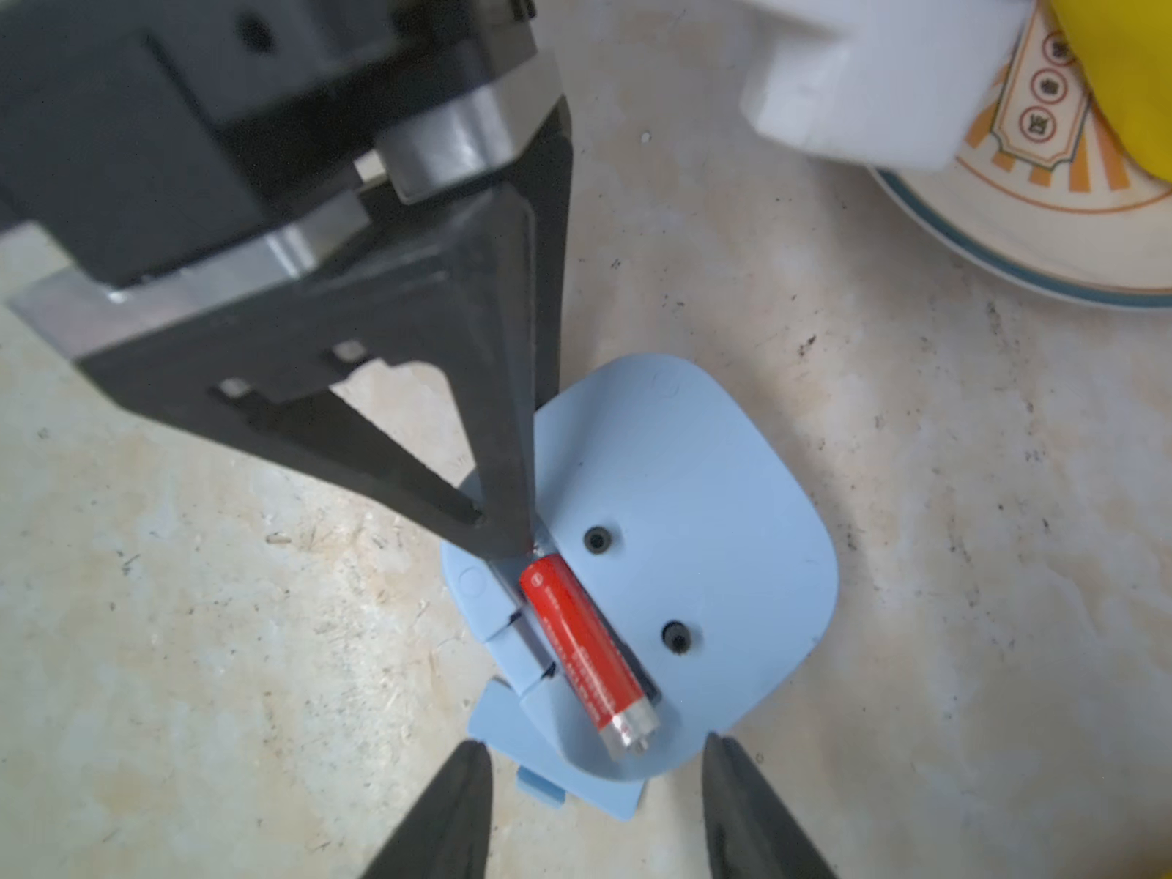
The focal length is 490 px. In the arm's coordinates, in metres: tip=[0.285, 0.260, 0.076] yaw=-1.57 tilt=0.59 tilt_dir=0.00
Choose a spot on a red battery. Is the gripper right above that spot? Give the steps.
Red battery: pixel (583, 647)
Going straight down, the gripper lands at: (602, 704)
Error right in the picture: about -0.005 m
Error up in the picture: about 0.012 m
Picture right, in the arm's axes = (cos(yaw), sin(yaw)) = (cos(-1.57), sin(-1.57)) = (0.001, -1.000)
Picture up, in the arm's axes = (-sin(yaw), cos(yaw)) = (1.000, 0.001)
Move = error right * picture right + error up * picture up = -0.005 * (0.001, -1.000) + 0.012 * (1.000, 0.001) = (0.012, 0.005) m
Goal = tip + move = (0.285, 0.260) + (0.012, 0.005) = (0.297, 0.265) m
Distance to move = sqrt(0.012^2 + 0.005^2) = 0.013 m
Lined up (within 0.02 m)? 0.013 < 0.02, so yes
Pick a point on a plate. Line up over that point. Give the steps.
Plate: pixel (1048, 251)
Going straight down, the gripper lands at: (602, 704)
Error right in the picture: about 0.138 m
Error up in the picture: about 0.120 m
Picture right, in the arm's axes = (cos(yaw), sin(yaw)) = (cos(-1.57), sin(-1.57)) = (0.001, -1.000)
Picture up, in the arm's axes = (-sin(yaw), cos(yaw)) = (1.000, 0.001)
Move = error right * picture right + error up * picture up = 0.138 * (0.001, -1.000) + 0.120 * (1.000, 0.001) = (0.120, -0.138) m
Goal = tip + move = (0.285, 0.260) + (0.120, -0.138) = (0.405, 0.122) m
Distance to move = sqrt(0.120^2 + (-0.138)^2) = 0.183 m
Lined up to begin with (within 0.02 m)? 0.183 >= 0.02, so no
